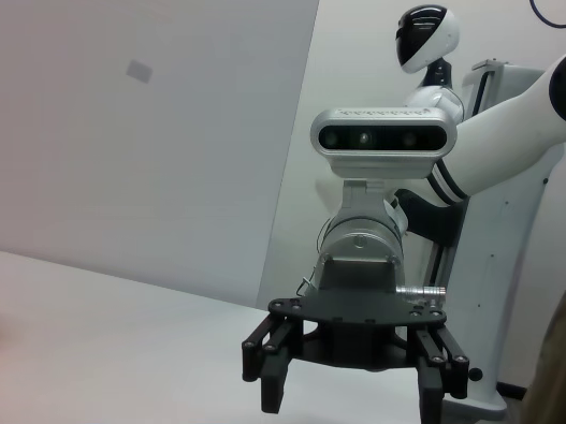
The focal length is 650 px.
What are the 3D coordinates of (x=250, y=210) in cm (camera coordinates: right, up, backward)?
(-4.1, 0.1, -83.0)

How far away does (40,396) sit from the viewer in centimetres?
49.2

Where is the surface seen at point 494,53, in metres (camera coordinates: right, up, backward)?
(0.791, 0.596, -2.495)

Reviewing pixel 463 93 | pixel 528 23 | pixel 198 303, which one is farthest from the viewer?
pixel 528 23

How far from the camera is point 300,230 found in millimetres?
2663

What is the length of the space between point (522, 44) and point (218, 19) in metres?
1.980

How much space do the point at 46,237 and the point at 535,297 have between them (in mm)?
2410

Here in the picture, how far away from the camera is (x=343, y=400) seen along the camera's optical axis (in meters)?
0.603

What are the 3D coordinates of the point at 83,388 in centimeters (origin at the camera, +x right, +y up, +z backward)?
(-15.9, -14.1, -52.0)

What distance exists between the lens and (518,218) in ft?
6.446

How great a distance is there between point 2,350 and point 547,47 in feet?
7.834

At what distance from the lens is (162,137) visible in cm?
82.5

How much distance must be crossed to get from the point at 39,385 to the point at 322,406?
239 mm

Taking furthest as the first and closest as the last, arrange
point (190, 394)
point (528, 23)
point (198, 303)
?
point (528, 23) > point (198, 303) > point (190, 394)

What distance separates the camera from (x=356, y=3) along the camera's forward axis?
2500 millimetres

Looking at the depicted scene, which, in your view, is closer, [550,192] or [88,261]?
[88,261]

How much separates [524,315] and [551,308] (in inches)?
4.37

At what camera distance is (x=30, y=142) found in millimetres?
836

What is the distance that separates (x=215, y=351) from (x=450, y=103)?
1.387 meters

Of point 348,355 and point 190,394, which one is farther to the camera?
point 190,394

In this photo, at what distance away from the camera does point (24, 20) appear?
813 millimetres

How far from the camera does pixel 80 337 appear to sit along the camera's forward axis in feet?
2.034

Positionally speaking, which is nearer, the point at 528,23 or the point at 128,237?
the point at 128,237
